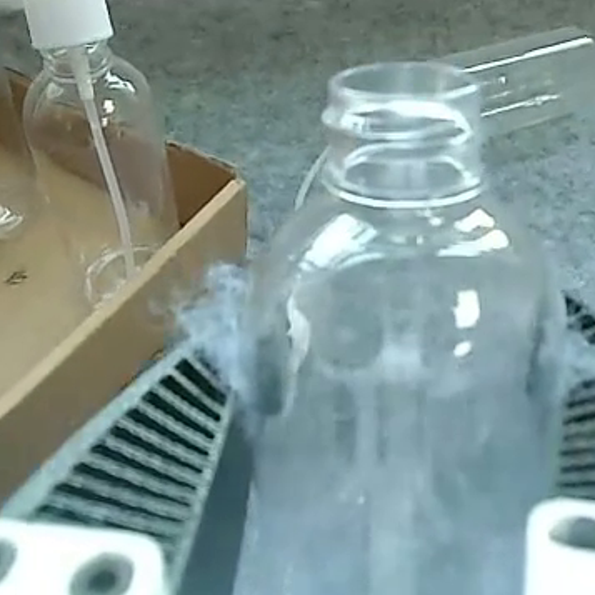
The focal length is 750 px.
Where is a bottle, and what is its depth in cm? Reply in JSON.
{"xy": [92, 120], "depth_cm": 22.8}
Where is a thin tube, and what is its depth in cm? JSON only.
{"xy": [77, 57], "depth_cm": 22.1}
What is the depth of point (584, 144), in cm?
37.7
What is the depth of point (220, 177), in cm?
28.6
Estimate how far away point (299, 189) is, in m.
0.35
